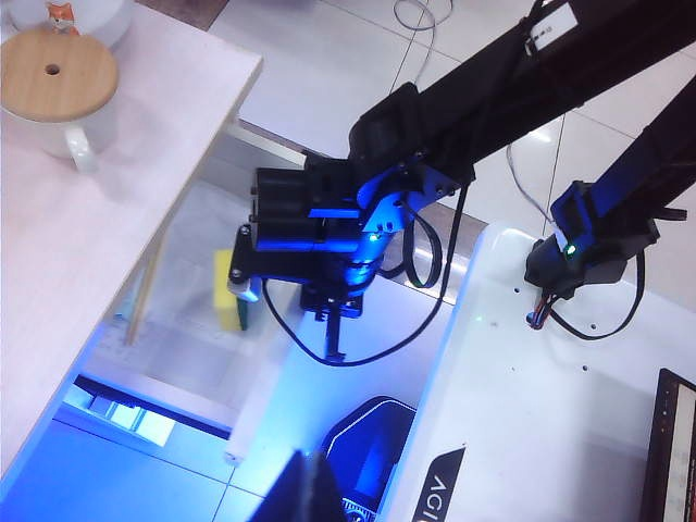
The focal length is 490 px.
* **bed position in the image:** bed not visible
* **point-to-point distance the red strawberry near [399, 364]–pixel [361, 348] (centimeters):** not in the image
* **pixel [236, 84] z distance from camera (centimeters):** 57.6
* **cleaning sponge (x, y):** [231, 290]
